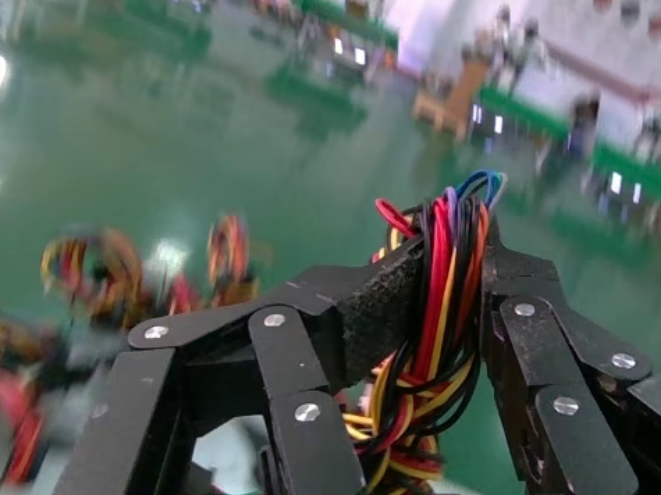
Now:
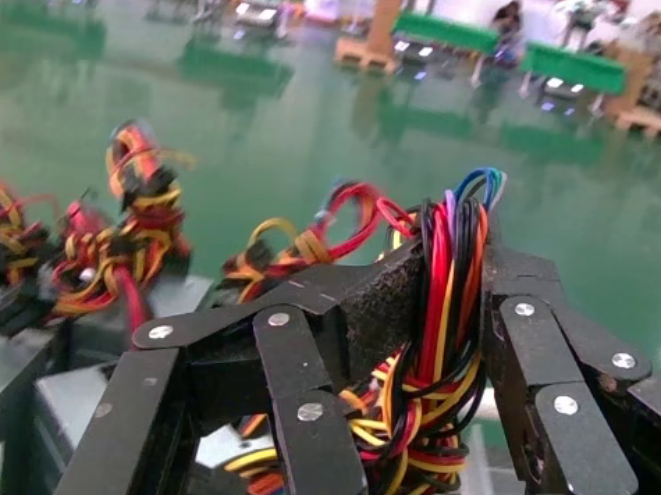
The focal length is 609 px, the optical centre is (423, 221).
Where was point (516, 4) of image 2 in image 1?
[596, 100]
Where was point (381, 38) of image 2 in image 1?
[460, 103]
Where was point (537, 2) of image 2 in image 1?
[616, 101]
